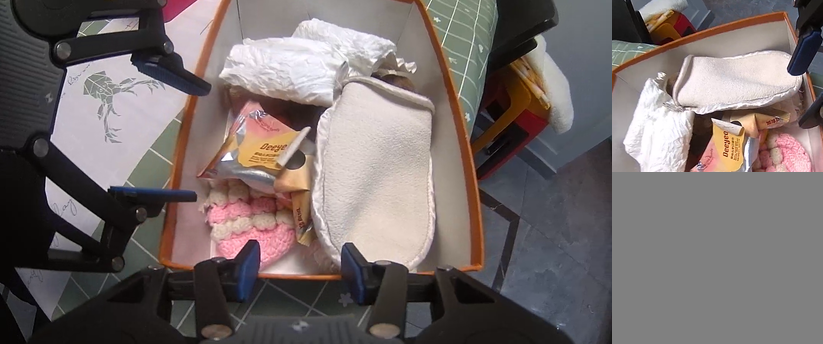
Distance between the cream fleece mitt located at (738, 81) and the spot at (803, 164) please
(A) 12.7 centimeters
(B) 25.2 centimeters
=> (A)
Please give distance of the crumpled white cloth located at (660, 136) from the spot at (691, 149).
(A) 12.7 centimeters
(B) 3.1 centimeters
(C) 4.9 centimeters
(D) 7.9 centimeters
=> (C)
how far apart the spot at (620, 10) and the spot at (653, 153)
(A) 49.7 centimeters
(B) 81.4 centimeters
=> (A)
I need the actual distance from the spot at (739, 145) to the spot at (722, 161), not the on-screen one. (in centimeters)
=> 3.0 centimeters
So how much further back is the spot at (691, 149) than the spot at (739, 145), then?
(A) 5.8 centimeters
(B) 3.4 centimeters
(C) 9.8 centimeters
(D) 2.0 centimeters
=> (A)
